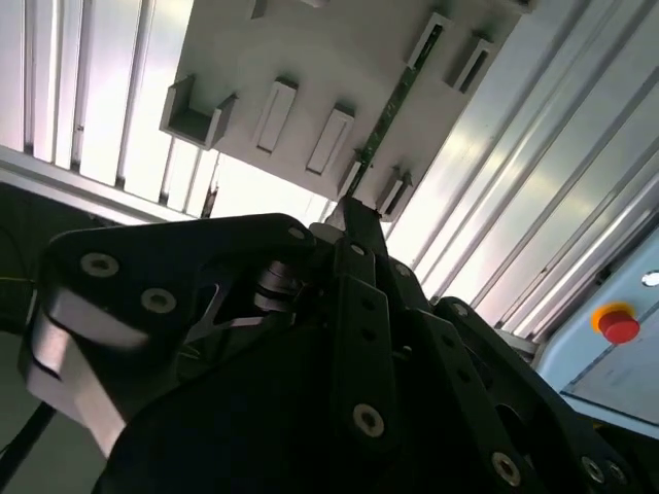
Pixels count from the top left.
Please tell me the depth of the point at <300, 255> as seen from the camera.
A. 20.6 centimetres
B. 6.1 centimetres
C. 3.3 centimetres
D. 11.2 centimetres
D. 11.2 centimetres
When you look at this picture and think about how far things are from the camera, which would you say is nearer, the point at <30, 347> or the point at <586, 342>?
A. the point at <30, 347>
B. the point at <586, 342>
A. the point at <30, 347>
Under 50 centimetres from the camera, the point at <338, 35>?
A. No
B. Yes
B. Yes
